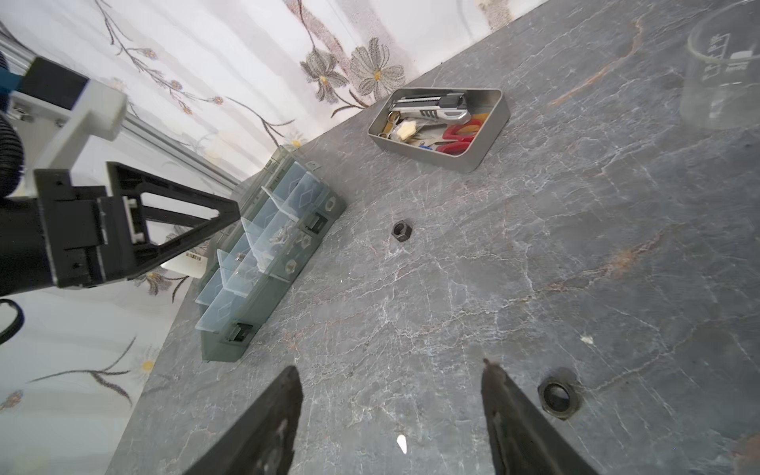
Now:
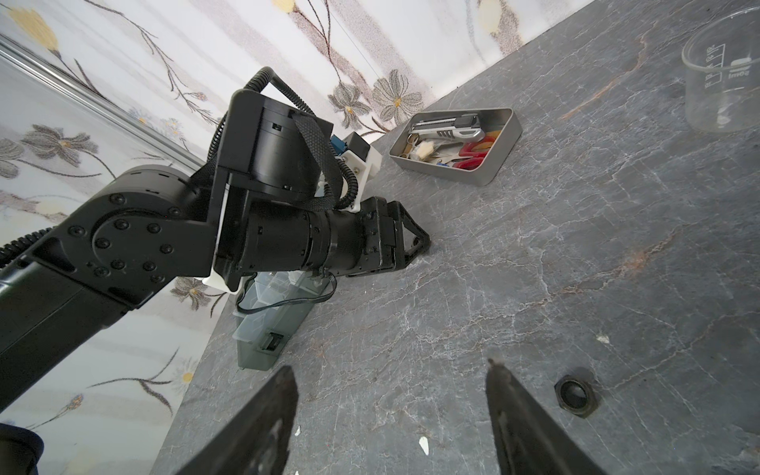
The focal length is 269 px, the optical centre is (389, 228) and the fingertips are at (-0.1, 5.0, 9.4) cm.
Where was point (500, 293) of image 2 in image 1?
[483, 288]
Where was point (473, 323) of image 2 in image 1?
[454, 318]
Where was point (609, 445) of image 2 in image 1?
[589, 448]
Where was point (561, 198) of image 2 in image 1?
[549, 190]
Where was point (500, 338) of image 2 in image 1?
[482, 335]
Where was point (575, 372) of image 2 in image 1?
[557, 373]
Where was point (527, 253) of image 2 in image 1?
[512, 246]
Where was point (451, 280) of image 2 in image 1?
[432, 272]
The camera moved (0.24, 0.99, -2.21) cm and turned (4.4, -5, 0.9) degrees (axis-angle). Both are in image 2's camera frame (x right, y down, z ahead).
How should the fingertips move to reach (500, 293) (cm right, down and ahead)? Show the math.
In image 1: (483, 288)
Lens distortion: small
Without the rotation = (483, 288) rotated by (-4.4, 5, -0.9) degrees = (514, 311)
Shift in y = 311 - 293 = 18 px
Pixels from centre = 311 - 228 = 83 px
Depth = (focal length * move down - pixels from centre * move ahead) / shift = (269 * 0.99 - 83 * (-2.21)) / 18 = (266.31 - (-183.43)) / 18 = 449.74 / 18 = 25.0 cm
Right of the camera ~ 10.3 cm
Down from the camera ~ 5.7 cm
From the fingertips = (right, down, depth) - fingertips = (10.3, 5.7, 25.0) - (-0.1, 5.0, 9.4) = (10.4, 0.7, 15.6) cm
Is that point where the fingertips would close? no
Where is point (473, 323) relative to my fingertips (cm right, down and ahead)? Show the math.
In image 1: (454, 318)
Lens distortion: small
Without the rotation = (454, 318) rotated by (-4.4, 5, -0.9) degrees = (483, 343)
Shift in y = 343 - 323 = 20 px
Pixels from centre = 343 - 228 = 115 px
Depth = (focal length * move down - pixels from centre * move ahead) / shift = (269 * 0.99 - 115 * (-2.21)) / 20 = (266.31 - (-254.15)) / 20 = 520.46 / 20 = 26.0 cm
Right of the camera ~ 8.1 cm
Down from the camera ~ 8.6 cm
From the fingertips = (right, down, depth) - fingertips = (8.1, 8.6, 26.0) - (-0.1, 5.0, 9.4) = (8.2, 3.6, 16.6) cm
Is that point where the fingertips would close? no
